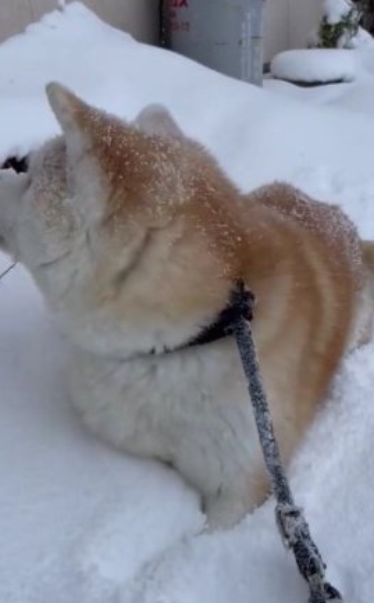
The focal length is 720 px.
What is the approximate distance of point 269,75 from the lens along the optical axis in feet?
20.4

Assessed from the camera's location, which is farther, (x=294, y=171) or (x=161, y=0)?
(x=161, y=0)

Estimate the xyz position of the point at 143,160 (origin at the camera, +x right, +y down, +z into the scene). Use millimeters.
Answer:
(-90, -294, 1495)

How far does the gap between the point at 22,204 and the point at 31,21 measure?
2794 millimetres

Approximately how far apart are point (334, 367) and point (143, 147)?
0.88m

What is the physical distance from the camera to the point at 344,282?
209 centimetres

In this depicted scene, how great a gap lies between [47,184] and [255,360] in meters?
0.58

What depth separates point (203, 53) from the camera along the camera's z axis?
16.1 feet

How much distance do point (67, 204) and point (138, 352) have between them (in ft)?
1.19

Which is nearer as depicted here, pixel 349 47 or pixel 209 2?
pixel 209 2

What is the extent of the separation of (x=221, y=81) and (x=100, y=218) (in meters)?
3.13

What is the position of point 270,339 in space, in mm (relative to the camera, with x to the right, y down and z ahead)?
(197, 90, 1715)

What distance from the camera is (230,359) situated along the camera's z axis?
164cm

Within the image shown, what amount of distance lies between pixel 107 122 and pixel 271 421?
2.42ft

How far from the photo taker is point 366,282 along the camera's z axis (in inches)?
91.6

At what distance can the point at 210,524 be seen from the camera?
1629 millimetres

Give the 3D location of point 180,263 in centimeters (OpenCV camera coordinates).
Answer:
(-1, -8, 153)

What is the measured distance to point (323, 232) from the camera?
84.8 inches

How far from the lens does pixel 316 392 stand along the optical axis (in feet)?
6.25

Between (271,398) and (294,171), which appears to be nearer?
(271,398)

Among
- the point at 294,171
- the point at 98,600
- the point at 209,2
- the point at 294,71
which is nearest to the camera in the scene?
the point at 98,600

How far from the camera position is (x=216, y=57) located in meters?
4.89

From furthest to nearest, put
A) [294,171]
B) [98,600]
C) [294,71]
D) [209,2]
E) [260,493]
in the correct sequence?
[294,71] → [209,2] → [294,171] → [260,493] → [98,600]
